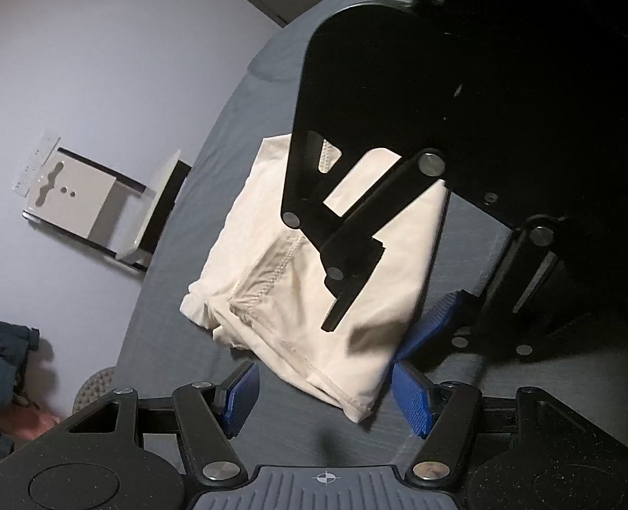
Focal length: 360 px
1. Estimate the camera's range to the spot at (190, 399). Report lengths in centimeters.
approx. 8.7 centimeters
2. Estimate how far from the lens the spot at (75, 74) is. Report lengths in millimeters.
approx. 1346 millimeters
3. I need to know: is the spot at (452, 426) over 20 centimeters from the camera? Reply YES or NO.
NO
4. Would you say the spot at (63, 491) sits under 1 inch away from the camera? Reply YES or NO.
NO
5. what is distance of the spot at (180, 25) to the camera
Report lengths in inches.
approx. 70.8 inches
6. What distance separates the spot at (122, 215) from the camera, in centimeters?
approx. 148.0 centimeters
